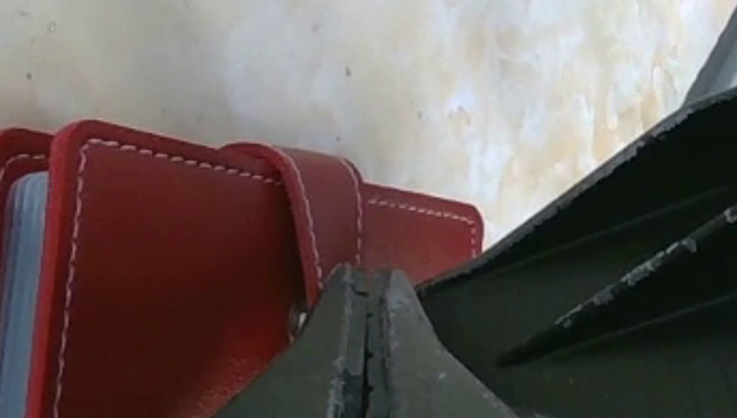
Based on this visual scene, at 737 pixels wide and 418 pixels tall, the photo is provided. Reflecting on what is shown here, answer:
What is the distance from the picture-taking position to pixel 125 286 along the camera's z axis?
12.3 centimetres

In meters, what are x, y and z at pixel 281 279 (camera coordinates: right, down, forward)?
(-0.013, 0.011, 0.141)

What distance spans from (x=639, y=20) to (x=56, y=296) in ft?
0.801

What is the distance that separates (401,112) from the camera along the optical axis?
211mm

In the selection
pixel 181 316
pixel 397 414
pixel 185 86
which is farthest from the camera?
pixel 185 86

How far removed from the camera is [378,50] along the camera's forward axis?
8.05 inches

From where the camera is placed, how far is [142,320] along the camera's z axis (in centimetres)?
12.4

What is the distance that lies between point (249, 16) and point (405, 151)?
0.179 feet

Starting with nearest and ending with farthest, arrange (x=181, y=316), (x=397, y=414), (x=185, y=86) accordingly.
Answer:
(x=397, y=414) → (x=181, y=316) → (x=185, y=86)

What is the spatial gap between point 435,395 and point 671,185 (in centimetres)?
6.8

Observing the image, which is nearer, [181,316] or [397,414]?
[397,414]

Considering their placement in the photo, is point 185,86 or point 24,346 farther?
point 185,86

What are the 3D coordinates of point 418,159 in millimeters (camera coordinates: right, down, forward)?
(12, -12, 216)

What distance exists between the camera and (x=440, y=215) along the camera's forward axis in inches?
7.00

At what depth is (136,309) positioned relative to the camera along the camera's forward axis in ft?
0.407

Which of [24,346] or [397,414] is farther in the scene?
[24,346]

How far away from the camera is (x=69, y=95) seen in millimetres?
146

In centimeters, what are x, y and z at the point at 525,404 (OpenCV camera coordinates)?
(2.2, 2.8, 13.3)

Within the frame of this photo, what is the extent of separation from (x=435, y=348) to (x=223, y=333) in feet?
0.124

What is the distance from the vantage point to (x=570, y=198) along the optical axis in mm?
148

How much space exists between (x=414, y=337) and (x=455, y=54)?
5.09 inches

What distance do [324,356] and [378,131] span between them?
10.6 cm

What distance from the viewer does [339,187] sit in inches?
5.90
